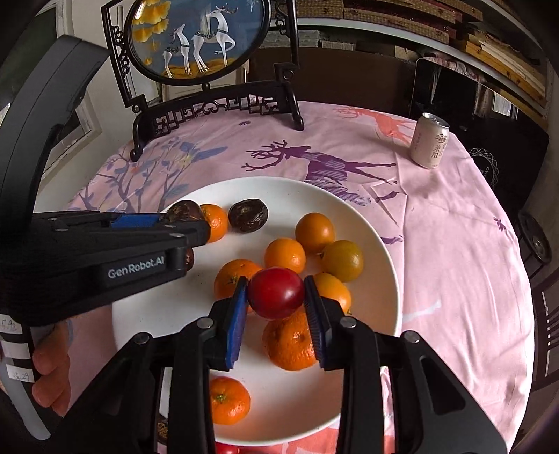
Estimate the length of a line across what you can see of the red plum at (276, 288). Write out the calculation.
Actual span ≈ 2.9 cm
Opposite edges: (276, 266), (276, 320)
Span in the image = 320 − 266 = 54 px
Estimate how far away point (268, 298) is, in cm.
10.3
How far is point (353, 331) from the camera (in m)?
0.068
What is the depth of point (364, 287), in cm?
16.9
